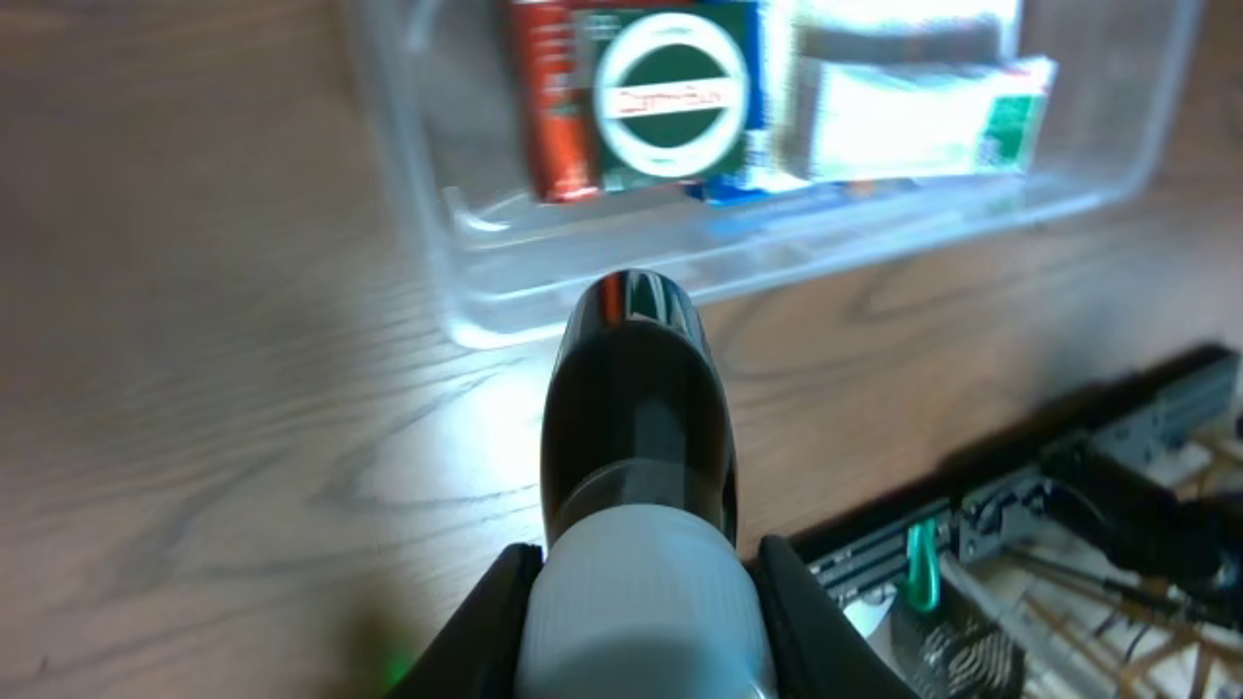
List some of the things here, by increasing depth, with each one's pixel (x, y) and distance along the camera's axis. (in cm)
green box: [669, 94]; 22.9 cm
clear plastic bin: [507, 266]; 29.8 cm

